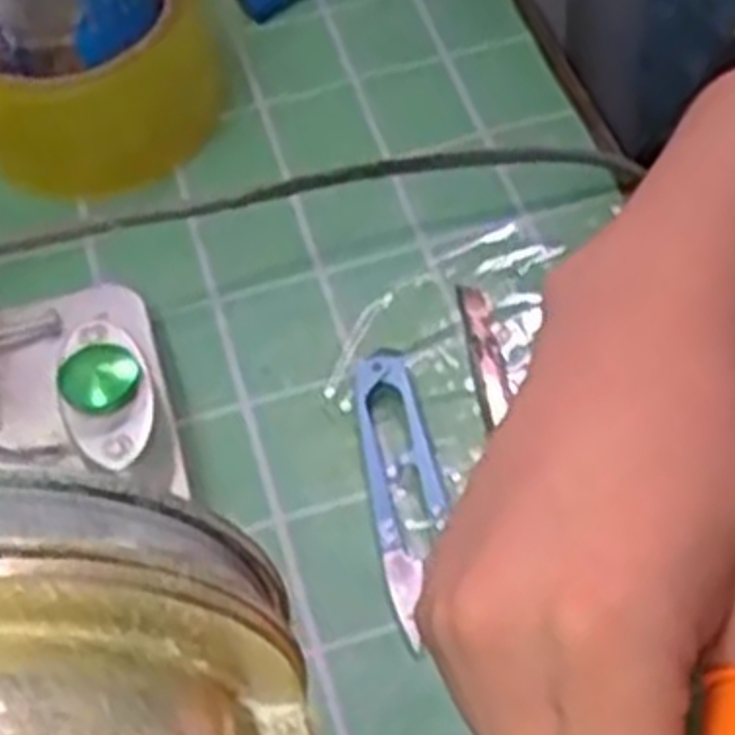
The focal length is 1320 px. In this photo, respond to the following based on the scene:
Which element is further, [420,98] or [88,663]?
[420,98]

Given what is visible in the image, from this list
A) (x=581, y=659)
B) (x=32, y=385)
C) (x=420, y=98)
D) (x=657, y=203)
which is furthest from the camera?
(x=420, y=98)

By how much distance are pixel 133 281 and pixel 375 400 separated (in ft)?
0.337

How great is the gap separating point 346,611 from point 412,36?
267 mm

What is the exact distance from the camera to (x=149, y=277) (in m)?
0.481

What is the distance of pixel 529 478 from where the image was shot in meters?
0.283

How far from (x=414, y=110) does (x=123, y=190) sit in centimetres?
11.7

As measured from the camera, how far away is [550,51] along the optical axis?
1.800ft

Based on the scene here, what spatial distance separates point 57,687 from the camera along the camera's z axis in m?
0.184

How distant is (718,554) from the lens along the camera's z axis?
0.860 ft

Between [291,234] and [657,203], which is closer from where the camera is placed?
[657,203]

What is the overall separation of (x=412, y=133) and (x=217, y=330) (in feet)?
0.385

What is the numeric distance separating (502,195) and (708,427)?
8.90 inches

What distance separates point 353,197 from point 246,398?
0.300 ft

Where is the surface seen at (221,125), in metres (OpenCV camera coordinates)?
(-0.057, -0.094, 0.535)

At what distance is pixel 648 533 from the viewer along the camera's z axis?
25.7 cm

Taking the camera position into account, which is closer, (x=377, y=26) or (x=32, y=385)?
(x=32, y=385)

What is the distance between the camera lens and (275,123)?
53.5cm

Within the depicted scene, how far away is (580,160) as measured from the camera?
49.0cm

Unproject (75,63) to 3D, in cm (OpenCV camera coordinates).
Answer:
(-10.4, -10.8, 49.2)

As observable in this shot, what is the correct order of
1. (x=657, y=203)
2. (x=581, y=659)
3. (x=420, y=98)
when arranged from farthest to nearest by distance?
(x=420, y=98)
(x=657, y=203)
(x=581, y=659)

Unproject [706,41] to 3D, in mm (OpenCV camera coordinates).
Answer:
(194, -185, 758)

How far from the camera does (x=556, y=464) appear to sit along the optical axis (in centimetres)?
28.0
